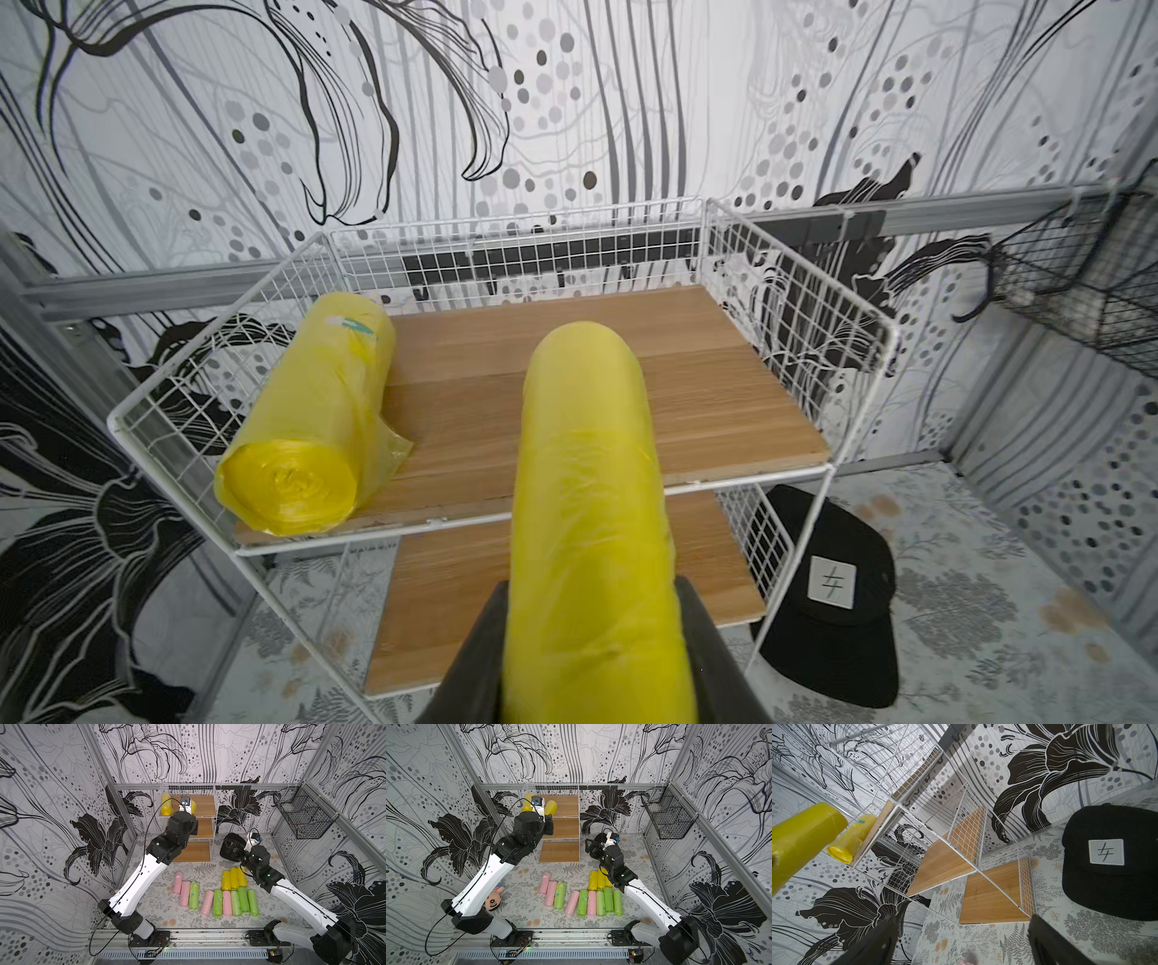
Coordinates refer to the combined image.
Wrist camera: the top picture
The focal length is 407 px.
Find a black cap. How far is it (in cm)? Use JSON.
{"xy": [827, 601], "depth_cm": 49.7}
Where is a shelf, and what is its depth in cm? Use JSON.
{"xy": [690, 388], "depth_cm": 24.9}
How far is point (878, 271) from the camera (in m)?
0.534
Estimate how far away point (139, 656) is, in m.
0.468
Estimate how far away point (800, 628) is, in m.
0.494
